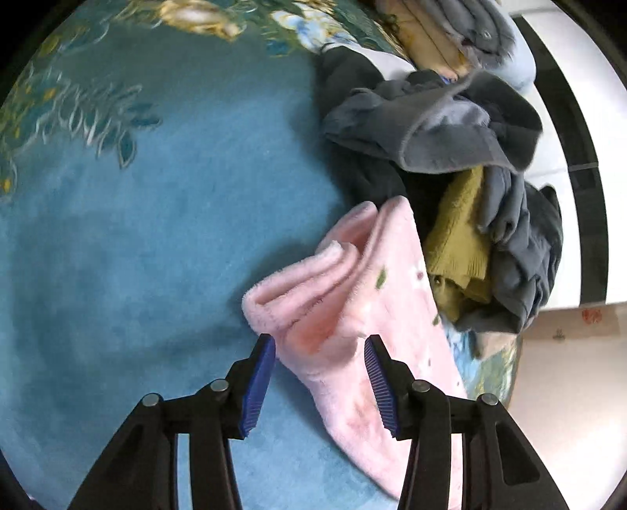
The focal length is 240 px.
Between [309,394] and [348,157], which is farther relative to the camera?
[348,157]

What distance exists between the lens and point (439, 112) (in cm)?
15.9

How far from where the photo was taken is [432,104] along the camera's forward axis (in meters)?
0.130

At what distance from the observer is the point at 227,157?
0.141 metres

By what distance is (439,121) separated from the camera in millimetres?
165

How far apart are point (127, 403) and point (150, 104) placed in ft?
0.613

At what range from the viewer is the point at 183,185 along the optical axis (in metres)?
0.122

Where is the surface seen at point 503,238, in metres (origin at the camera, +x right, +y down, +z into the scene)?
(0.229, -0.045, 0.229)

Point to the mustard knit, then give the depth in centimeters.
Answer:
(458, 251), 23.3 centimeters

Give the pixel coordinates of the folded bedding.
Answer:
(470, 35)

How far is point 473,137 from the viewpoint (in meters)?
0.160

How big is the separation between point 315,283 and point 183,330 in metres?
0.081

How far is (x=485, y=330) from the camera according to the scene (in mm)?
280

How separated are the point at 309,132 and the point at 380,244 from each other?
0.407 feet

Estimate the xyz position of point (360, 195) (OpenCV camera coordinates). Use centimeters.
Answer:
(4.0, -7.1, 20.6)

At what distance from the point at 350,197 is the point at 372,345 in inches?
5.88

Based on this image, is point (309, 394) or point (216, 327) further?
point (309, 394)

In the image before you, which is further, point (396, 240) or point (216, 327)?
point (396, 240)

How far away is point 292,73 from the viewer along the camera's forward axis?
0.612 ft
